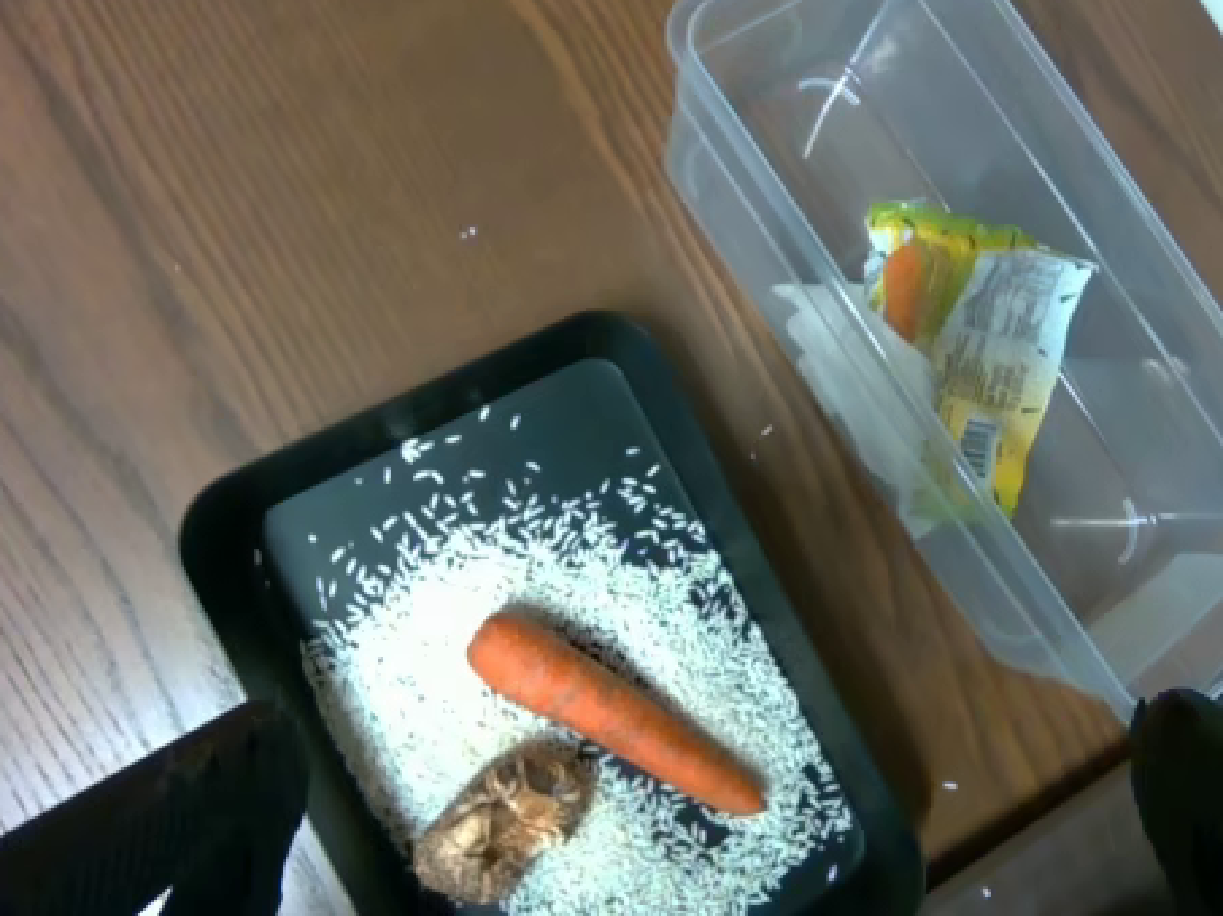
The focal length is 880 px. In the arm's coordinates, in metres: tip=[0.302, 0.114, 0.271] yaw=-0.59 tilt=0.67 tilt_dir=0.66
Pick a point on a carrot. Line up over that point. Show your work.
Carrot: pixel (527, 660)
Going straight down, the gripper lands at: (552, 623)
Gap right in the image ≈ -0.010 m
Gap up in the image ≈ -0.013 m
Image right, in the arm's axes = (cos(yaw), sin(yaw)) = (cos(-0.59), sin(-0.59)) = (0.831, -0.556)
Image up, in the arm's axes = (-sin(yaw), cos(yaw)) = (0.556, 0.831)
Move = gap right × image right + gap up × image up = -0.010 × (0.831, -0.556) + (-0.013) × (0.556, 0.831) = (-0.016, -0.005) m
New position = tip + move = (0.302, 0.114) + (-0.016, -0.005) = (0.286, 0.109) m
Length of the move = √((-0.016)² + (-0.005)²) = 0.017 m
Lined up before the move (within 0.02 m)? 0.017 < 0.02, so yes
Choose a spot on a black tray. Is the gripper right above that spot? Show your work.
Black tray: pixel (263, 606)
Going straight down, the gripper lands at: (552, 623)
Gap right in the image ≈ -0.110 m
Gap up in the image ≈ 0.007 m
Image right, in the arm's axes = (cos(yaw), sin(yaw)) = (cos(-0.59), sin(-0.59)) = (0.831, -0.556)
Image up, in the arm's axes = (-sin(yaw), cos(yaw)) = (0.556, 0.831)
Move = gap right × image right + gap up × image up = -0.110 × (0.831, -0.556) + 0.007 × (0.556, 0.831) = (-0.088, 0.067) m
New position = tip + move = (0.302, 0.114) + (-0.088, 0.067) = (0.214, 0.181) m
Length of the move = √((-0.088)² + 0.067²) = 0.111 m
Lined up (within 0.02 m)? 0.111 ≥ 0.02, so no
